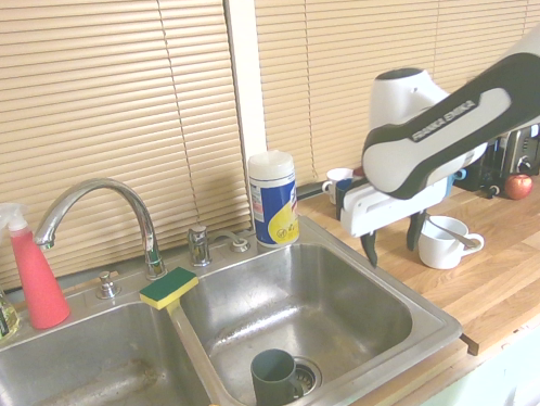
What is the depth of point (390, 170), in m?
0.53
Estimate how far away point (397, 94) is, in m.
0.61
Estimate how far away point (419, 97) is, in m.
0.60
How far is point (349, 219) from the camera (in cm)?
70.2
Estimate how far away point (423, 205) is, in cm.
75.3
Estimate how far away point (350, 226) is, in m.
0.70
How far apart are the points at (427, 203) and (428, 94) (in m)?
0.23
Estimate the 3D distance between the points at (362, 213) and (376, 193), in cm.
3.9
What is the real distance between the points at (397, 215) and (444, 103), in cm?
30.7
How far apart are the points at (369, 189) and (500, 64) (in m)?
0.31
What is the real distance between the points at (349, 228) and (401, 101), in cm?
22.1
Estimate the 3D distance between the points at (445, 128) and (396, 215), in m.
0.29
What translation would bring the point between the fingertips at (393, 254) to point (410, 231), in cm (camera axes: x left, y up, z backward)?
-3.2, 4.3, 0.3
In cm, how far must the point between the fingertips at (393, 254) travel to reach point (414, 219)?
7.9
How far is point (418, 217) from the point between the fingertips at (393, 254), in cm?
8.7
